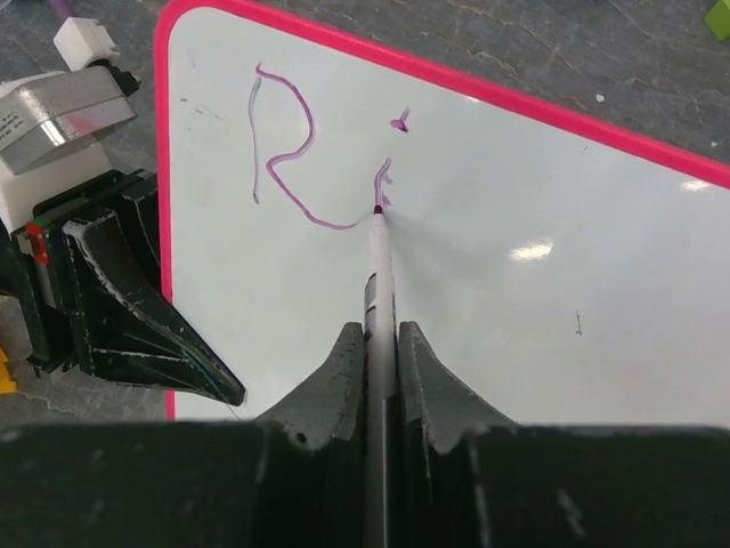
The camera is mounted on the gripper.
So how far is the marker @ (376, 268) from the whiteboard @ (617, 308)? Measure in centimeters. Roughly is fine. 9
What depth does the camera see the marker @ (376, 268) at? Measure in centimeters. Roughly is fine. 16
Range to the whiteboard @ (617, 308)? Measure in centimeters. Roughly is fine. 17
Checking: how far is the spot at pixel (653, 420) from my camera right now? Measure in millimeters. 190
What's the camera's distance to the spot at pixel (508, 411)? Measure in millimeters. 213
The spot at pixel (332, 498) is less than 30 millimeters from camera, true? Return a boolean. False
